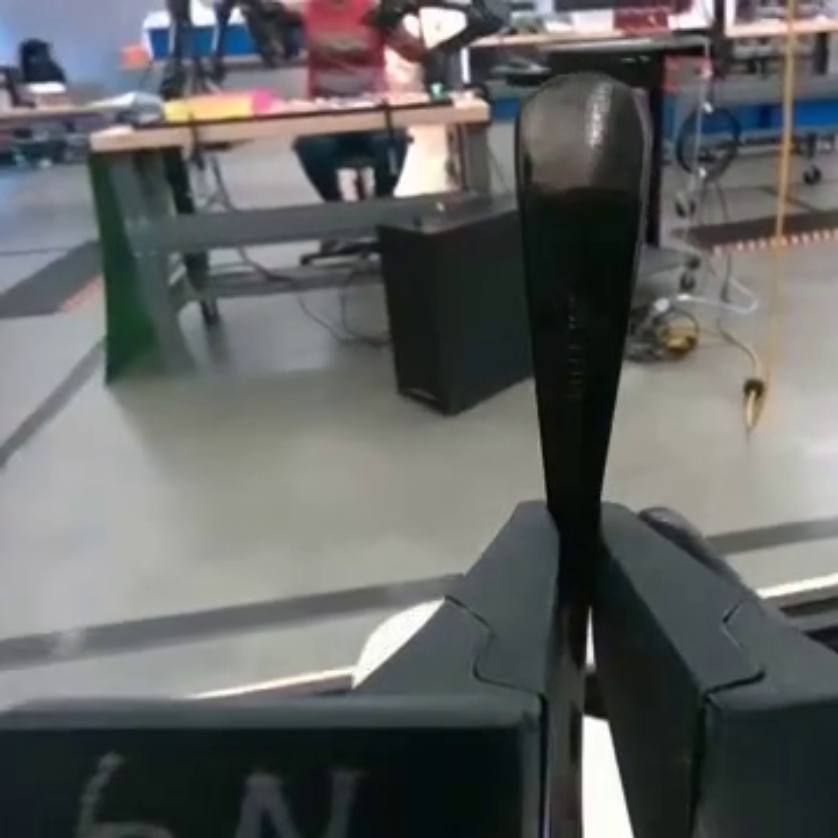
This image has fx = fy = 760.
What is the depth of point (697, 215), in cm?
395.2
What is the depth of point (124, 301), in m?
2.461
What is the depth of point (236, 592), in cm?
161.3
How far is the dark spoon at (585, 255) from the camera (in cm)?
9.3
